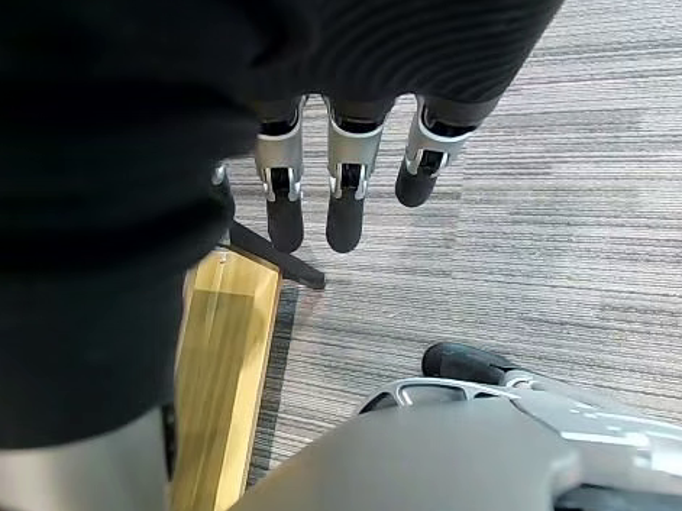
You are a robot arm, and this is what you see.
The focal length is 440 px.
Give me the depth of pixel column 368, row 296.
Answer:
0.598 metres
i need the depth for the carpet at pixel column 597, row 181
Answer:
0.533 metres
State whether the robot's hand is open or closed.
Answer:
The hand looks open, with its visible fingers extended and apart from the thumb-like digit.
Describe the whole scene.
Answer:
A robotic hand with black-tipped, silver-jointed fingers reaches in from the top of the view, and a grey and silver part with a black-tipped digit is at the bottom right. Below is a grey, streaky striped floor that looks like carpet. On the left, partly hidden by the dark hand, is a long yellowish wooden piece with a dark bar at its upper end.
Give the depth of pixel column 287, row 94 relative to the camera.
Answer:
0.073 metres
